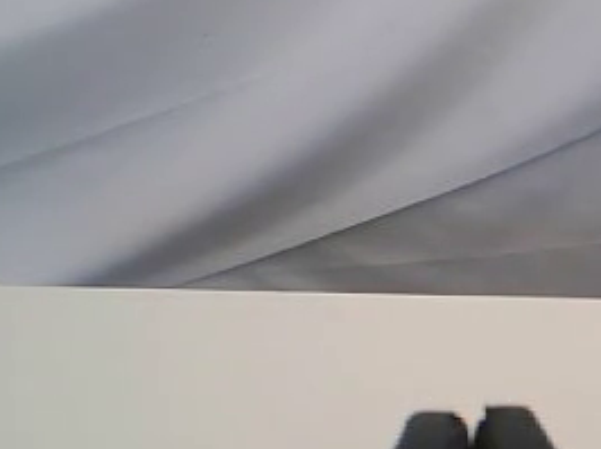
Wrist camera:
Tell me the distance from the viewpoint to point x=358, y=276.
78.9 cm.

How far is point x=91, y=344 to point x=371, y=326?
10.6 cm.

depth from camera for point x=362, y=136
73.1 cm.

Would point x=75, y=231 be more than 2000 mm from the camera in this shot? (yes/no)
No.

